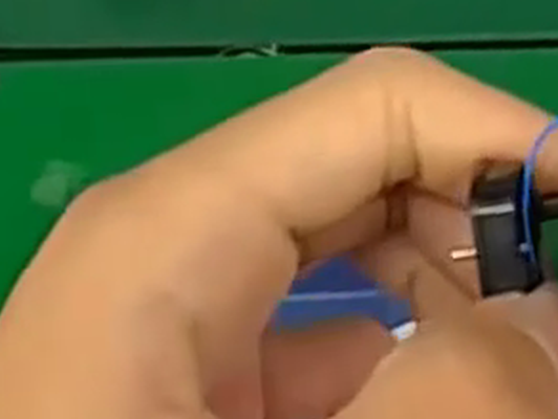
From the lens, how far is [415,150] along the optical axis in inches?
6.80

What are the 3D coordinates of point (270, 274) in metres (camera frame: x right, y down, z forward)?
(-0.001, 0.008, 0.166)

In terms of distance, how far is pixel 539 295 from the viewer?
0.518 feet

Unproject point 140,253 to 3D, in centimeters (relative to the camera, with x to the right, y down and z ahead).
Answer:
(-1.6, 0.5, 15.7)

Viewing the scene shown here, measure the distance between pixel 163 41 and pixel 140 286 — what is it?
0.912 feet

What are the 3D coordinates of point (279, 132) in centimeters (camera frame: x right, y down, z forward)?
(0.0, -1.0, 16.7)

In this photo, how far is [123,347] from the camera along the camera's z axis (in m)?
0.15

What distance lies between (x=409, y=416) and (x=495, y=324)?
0.058ft

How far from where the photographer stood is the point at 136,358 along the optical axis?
6.08 inches

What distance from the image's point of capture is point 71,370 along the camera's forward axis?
15.4cm

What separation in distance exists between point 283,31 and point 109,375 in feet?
0.95

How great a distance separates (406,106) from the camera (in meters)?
0.17

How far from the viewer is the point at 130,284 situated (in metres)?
0.15

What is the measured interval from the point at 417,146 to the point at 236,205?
1.09 inches

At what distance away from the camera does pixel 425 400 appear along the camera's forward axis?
0.444 feet

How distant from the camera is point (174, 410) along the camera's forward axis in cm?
15.7
